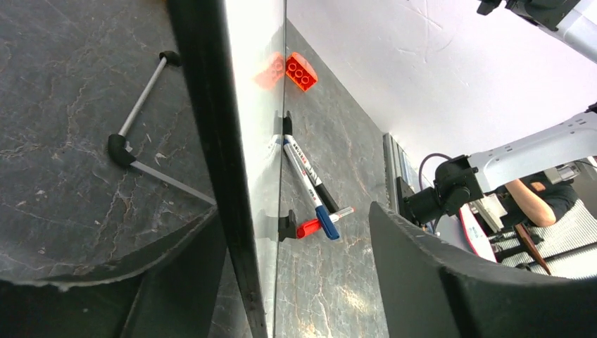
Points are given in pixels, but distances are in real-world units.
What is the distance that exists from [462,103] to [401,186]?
323 mm

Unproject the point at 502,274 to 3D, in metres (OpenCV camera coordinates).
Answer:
(0.042, 0.022, 0.064)

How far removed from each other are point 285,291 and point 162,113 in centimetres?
19.4

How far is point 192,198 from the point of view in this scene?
0.250 meters

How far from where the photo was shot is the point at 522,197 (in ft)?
4.207

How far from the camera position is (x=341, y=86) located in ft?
2.466

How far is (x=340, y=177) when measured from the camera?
481mm

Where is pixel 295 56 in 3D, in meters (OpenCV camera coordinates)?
(-0.014, -0.193, 0.517)

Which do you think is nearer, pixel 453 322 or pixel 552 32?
pixel 453 322

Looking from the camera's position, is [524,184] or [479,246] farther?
[524,184]

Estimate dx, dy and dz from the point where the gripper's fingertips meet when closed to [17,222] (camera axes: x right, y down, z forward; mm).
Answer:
(-148, 9, 9)

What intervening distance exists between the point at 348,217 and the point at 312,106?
216 mm

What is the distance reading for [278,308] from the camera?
0.257 m

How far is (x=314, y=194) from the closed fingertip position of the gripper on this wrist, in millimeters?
210

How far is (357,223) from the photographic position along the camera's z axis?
1.463ft

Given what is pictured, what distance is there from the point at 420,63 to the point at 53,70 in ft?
2.424

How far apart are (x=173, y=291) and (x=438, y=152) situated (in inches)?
35.83

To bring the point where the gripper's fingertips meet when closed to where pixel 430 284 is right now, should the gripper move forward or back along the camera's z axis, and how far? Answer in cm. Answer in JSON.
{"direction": "back", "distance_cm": 7.1}

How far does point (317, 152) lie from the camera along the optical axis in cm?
46.5

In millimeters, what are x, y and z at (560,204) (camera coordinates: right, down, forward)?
(1081, 144, 1272)

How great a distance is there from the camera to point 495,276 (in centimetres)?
6.3

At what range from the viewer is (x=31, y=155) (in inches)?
7.00

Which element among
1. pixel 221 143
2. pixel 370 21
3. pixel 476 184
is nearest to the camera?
pixel 221 143

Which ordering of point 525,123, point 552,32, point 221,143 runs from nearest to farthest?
point 221,143 < point 552,32 < point 525,123

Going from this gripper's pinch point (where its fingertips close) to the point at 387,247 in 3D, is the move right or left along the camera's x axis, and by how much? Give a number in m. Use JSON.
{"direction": "right", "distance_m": 0.036}

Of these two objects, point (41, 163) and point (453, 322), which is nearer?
point (453, 322)
